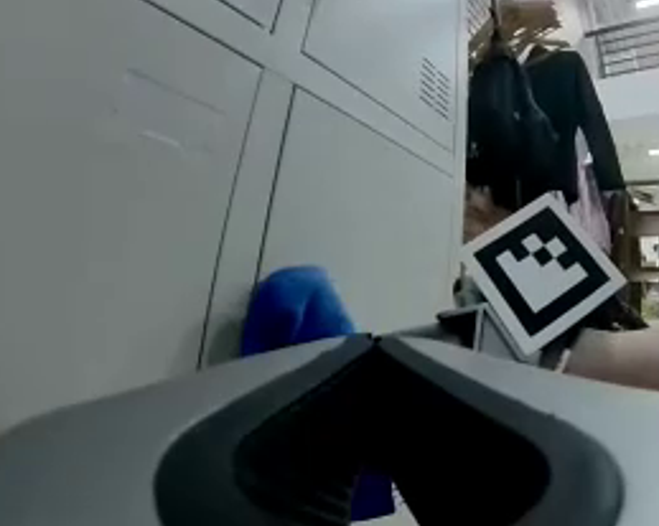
### How far away from the viewer does the spot at x=647, y=123 sit, in centimetres? Answer in JSON.
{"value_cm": 280.2}

### What distance is the spot at x=642, y=31 from the camera at, in centimetres? Answer in JSON.
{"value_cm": 290.2}

### Which is closest to the camera between the spot at x=558, y=128 and the spot at x=192, y=115? Answer in JSON.
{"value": "spot at x=192, y=115"}

